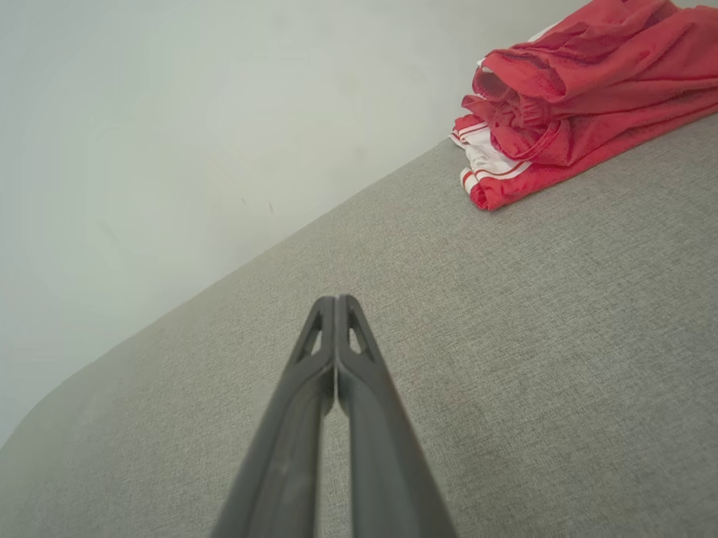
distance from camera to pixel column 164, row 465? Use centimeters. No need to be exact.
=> Pixel column 164, row 465 sits about 26 cm away.
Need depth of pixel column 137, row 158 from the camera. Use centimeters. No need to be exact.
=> Pixel column 137, row 158 sits about 60 cm away.
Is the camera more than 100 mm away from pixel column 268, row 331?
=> yes
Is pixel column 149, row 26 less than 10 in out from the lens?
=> no
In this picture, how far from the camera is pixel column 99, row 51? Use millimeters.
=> Estimated at 528 mm.
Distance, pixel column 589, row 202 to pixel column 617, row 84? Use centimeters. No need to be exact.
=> It's about 8 cm.
